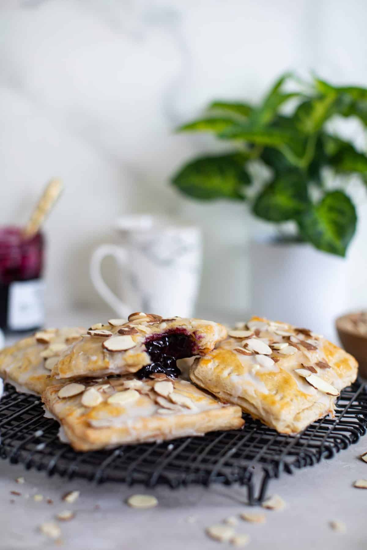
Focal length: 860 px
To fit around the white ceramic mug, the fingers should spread 0.11 m.
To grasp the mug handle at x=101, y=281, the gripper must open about 0.04 m.
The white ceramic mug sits 0.81 m from the camera.
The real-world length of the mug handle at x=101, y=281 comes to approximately 0.07 m.
